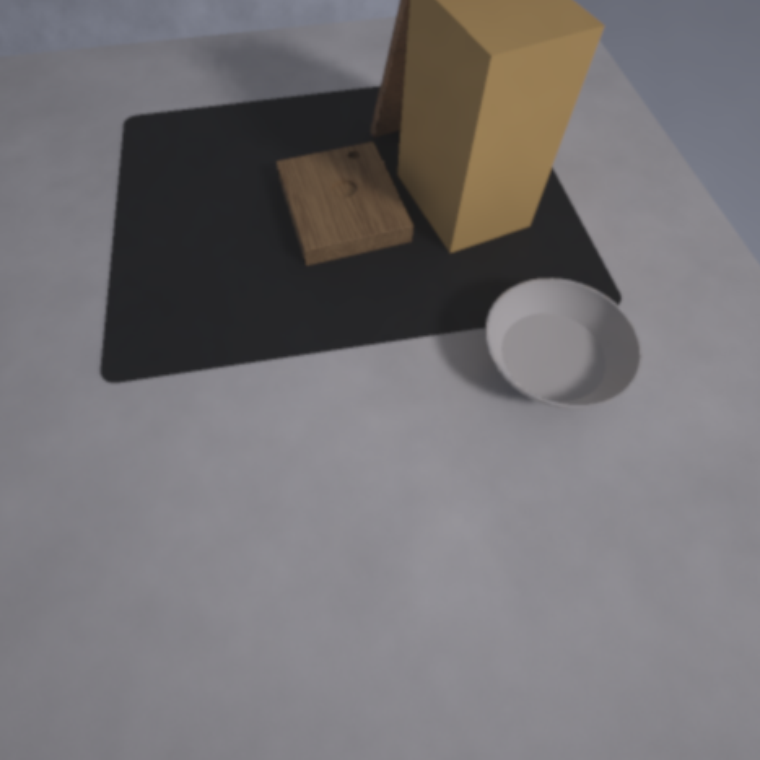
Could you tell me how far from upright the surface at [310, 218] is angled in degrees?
90 deg.
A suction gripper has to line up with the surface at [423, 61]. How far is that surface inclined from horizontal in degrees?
90 deg.
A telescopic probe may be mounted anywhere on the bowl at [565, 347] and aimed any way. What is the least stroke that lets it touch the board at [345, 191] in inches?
3.2 in.
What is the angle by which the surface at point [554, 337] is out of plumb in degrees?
90 deg.
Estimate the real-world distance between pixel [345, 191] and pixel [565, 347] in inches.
7.2 in.
